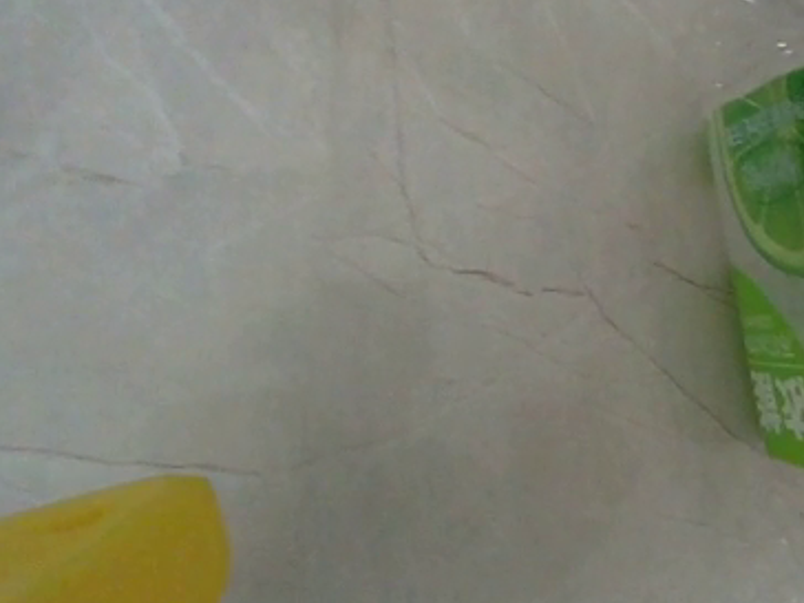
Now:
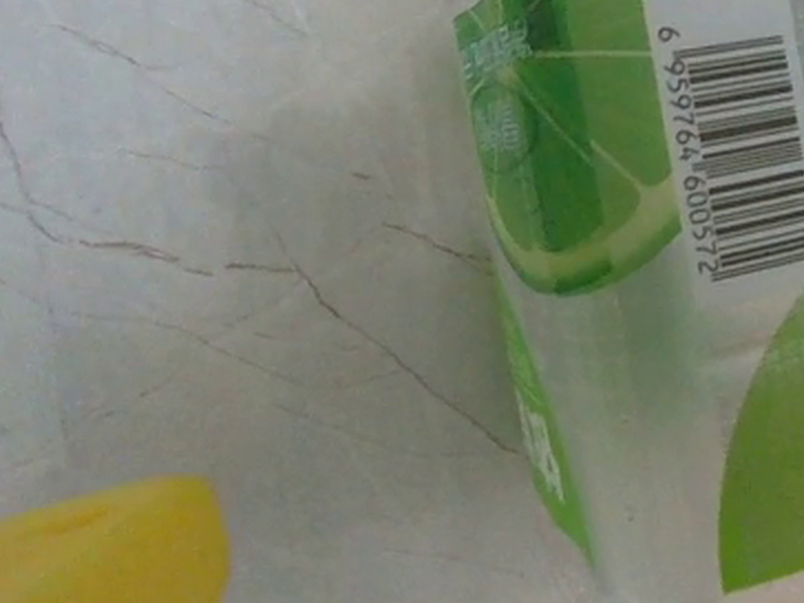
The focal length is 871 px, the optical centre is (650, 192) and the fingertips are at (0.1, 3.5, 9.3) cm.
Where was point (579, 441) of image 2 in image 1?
out of view
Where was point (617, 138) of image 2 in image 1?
out of view
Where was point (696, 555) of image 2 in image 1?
out of view
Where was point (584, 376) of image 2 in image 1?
out of view
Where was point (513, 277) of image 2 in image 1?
[777, 276]
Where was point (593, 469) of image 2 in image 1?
out of view
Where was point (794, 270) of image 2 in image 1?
out of view
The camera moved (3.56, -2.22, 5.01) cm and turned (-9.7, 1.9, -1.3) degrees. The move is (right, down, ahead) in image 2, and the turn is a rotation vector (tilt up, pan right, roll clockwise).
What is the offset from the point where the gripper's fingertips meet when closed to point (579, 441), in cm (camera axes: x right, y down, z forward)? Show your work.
In image 1: out of view, so can't triangulate
Depth: about 10.4 cm
Right of the camera = (x - centre x) * depth / focal length = (579 - 650) * 10.4 / 871 = -0.8 cm
Down from the camera = (y - centre y) * depth / focal length = (441 - 192) * 10.4 / 871 = 3.0 cm
From the fingertips = (right, down, depth) - fingertips = (-0.8, 3.0, 10.4) - (0.1, 3.5, 9.3) = (-0.9, -0.5, 1.1) cm
If I closed now, would that point be between the fingertips? maybe
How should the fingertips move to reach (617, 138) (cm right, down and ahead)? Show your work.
In image 1: out of view, so can't triangulate
Depth: about 9.3 cm
Right of the camera = (x - centre x) * depth / focal length = (617 - 650) * 9.3 / 871 = -0.4 cm
Down from the camera = (y - centre y) * depth / focal length = (138 - 192) * 9.3 / 871 = -0.6 cm
From the fingertips = (right, down, depth) - fingertips = (-0.4, -0.6, 9.3) - (0.1, 3.5, 9.3) = (-0.5, -4.1, 0.0) cm
If I closed now, would that point be between the fingertips? no
